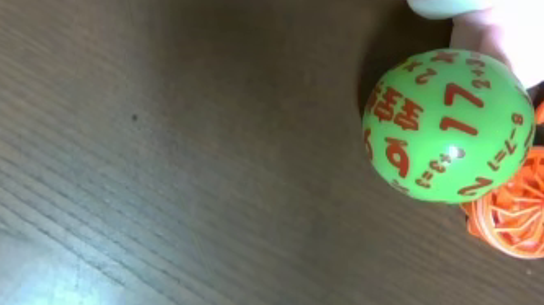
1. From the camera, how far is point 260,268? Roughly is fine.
~27 centimeters
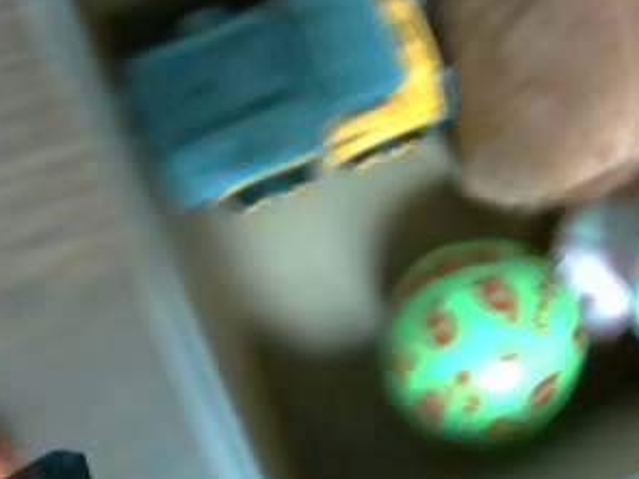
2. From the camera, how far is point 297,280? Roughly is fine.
~27 centimeters
